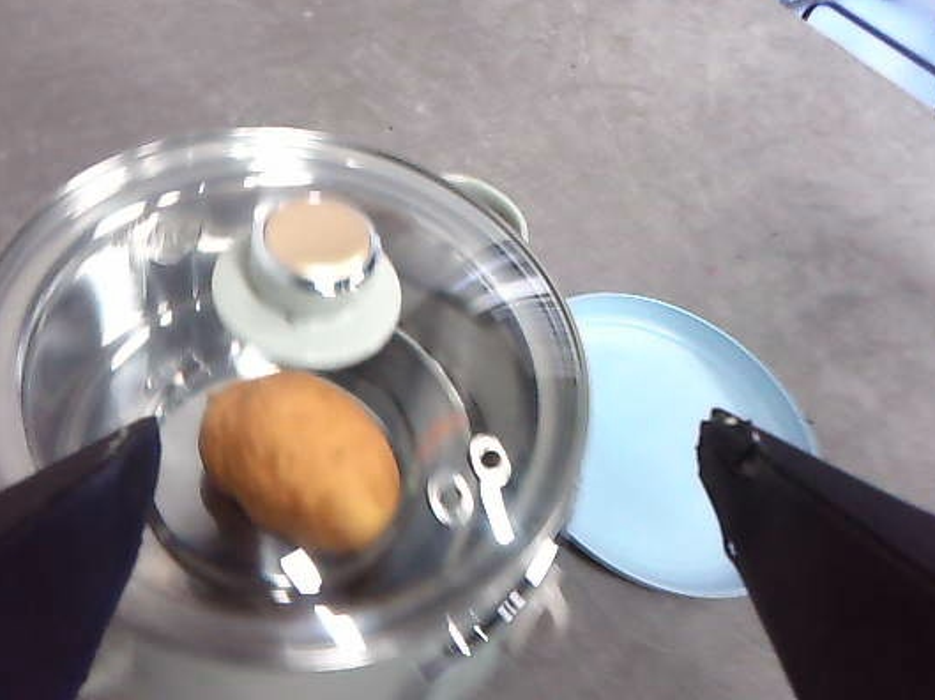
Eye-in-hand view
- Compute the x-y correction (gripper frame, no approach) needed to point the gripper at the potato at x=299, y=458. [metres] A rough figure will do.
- left by 0.05 metres; down by 0.11 metres
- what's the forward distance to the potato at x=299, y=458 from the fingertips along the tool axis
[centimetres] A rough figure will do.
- 17 centimetres
